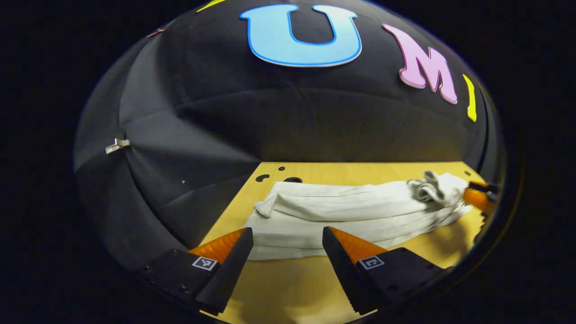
- Okay, pixel (291, 119) versus pixel (256, 135): which one's closer to the camera?
(A) pixel (256, 135)
(B) pixel (291, 119)
- (B) pixel (291, 119)
- Please identify which of pixel (386, 158) and pixel (253, 222) is nearest the camera.
(A) pixel (253, 222)
(B) pixel (386, 158)
- (A) pixel (253, 222)
- Between pixel (271, 167) and pixel (227, 106), which is at greater depth?
(A) pixel (227, 106)
(B) pixel (271, 167)
- (B) pixel (271, 167)
- What's the z-distance of pixel (300, 88) from the camera?
(A) 0.316 meters
(B) 3.270 meters
(C) 0.689 meters
(D) 1.501 meters
- (A) 0.316 meters
- distance from pixel (256, 135) to pixel (300, 88)?
(A) 0.360 meters
(B) 0.221 meters
- (B) 0.221 meters
- How far is pixel (386, 158) to pixel (291, 119)?
(A) 0.379 meters
(B) 0.177 meters
- (A) 0.379 meters
